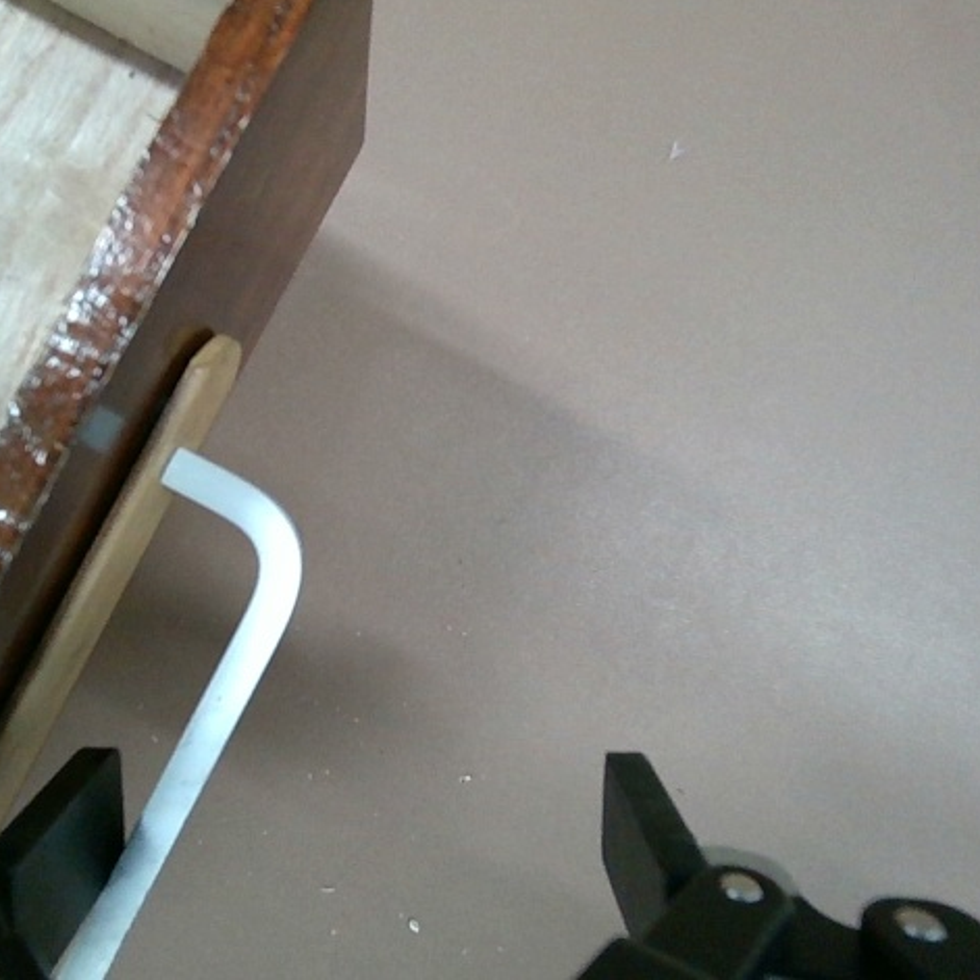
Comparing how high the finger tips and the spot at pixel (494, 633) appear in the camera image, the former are lower.
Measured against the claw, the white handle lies left.
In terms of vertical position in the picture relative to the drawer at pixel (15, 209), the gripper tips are further down.
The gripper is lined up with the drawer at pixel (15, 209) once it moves 9.9 cm left and 13.3 cm up.
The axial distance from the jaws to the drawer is 6.5 cm.
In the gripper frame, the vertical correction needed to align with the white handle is 6.7 cm up.
